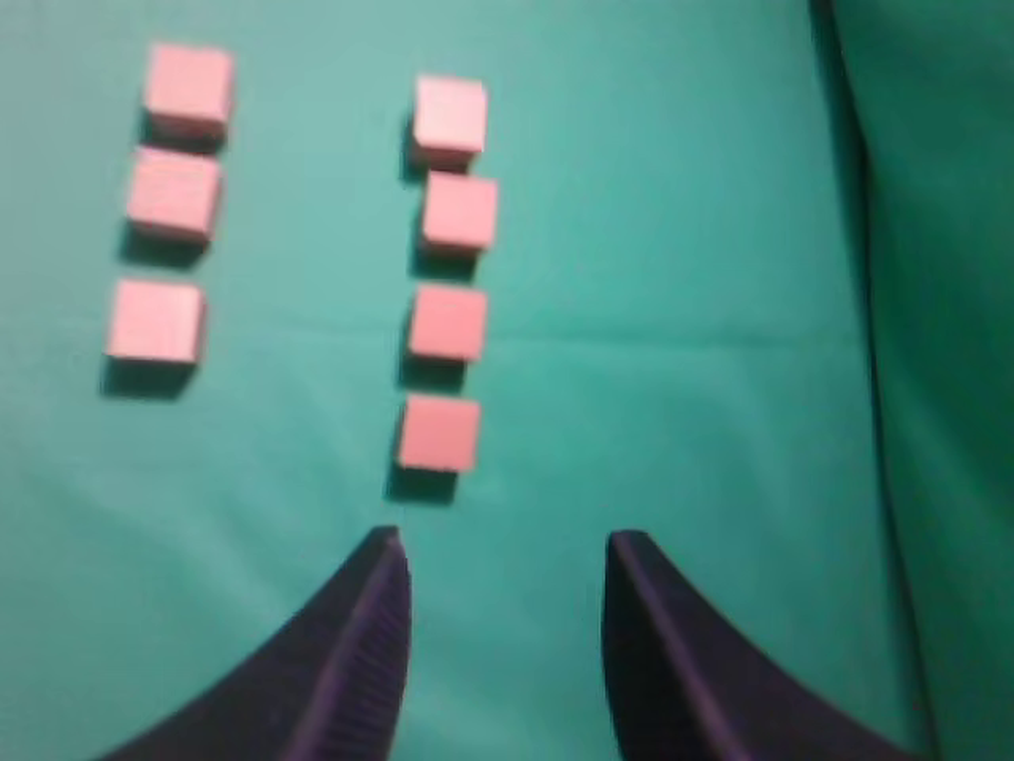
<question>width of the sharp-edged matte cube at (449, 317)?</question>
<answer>32 mm.</answer>
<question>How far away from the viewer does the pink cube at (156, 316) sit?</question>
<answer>310 mm.</answer>
